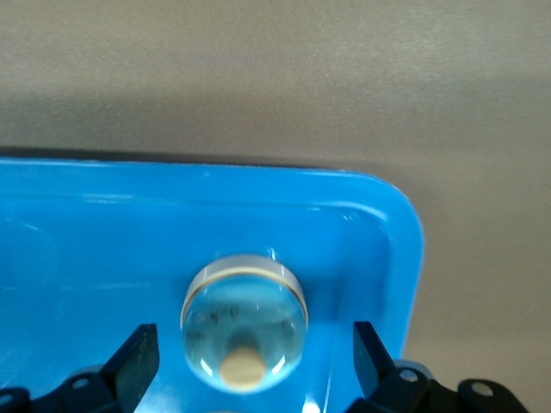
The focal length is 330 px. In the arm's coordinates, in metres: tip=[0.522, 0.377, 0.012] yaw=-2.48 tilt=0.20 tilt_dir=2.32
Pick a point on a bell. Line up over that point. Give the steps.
Bell: pixel (245, 323)
Going straight down, the gripper lands at: (255, 329)
Offset right in the image ≈ -0.003 m
Offset up in the image ≈ 0.016 m
Image right, in the arm's axes = (cos(yaw), sin(yaw)) = (cos(-2.48), sin(-2.48)) = (-0.789, -0.614)
Image up, in the arm's axes = (-sin(yaw), cos(yaw)) = (0.614, -0.789)
Move = offset right × image right + offset up × image up = -0.003 × (-0.789, -0.614) + 0.016 × (0.614, -0.789) = (0.012, -0.011) m
Goal = tip + move = (0.522, 0.377) + (0.012, -0.011) = (0.534, 0.366) m
Distance to move = √(0.012² + (-0.011)²) = 0.016 m
Lined up before the move (within 0.02 m)? 0.016 < 0.02, so yes
